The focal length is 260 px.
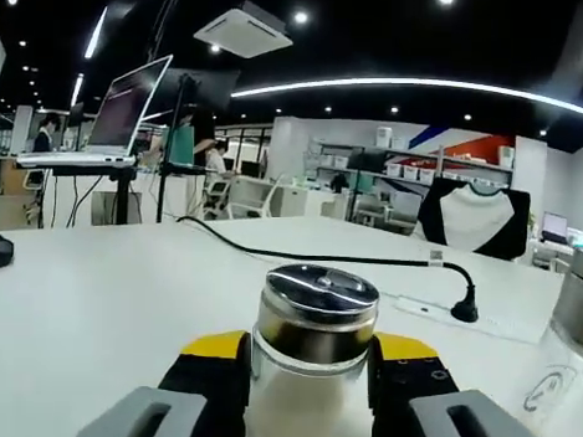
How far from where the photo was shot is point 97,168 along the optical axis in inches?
16.46

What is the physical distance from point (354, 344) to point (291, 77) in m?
5.021

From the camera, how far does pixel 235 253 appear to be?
15.57 inches

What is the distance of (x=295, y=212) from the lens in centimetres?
330.5

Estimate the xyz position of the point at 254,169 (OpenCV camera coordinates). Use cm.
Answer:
(-76.1, -99.2, 522.4)

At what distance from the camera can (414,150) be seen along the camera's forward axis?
453.2 cm

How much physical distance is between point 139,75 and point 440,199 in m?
1.101

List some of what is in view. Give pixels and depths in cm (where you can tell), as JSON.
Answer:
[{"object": "smaller metal-capped seasoning bottle", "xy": [310, 373], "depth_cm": 8.1}, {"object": "black cable", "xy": [325, 257]}]

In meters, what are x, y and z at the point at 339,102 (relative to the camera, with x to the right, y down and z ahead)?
(0.991, -2.450, 5.074)

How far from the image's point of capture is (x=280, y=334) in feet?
0.280

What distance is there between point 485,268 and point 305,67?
4.369 meters

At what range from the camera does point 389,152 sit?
15.372 ft

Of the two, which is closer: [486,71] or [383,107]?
[486,71]

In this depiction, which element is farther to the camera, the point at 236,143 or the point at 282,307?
the point at 236,143

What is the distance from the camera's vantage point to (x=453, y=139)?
4.088 m

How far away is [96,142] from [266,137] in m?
5.070

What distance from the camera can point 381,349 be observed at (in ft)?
0.283

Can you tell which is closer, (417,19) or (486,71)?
(417,19)
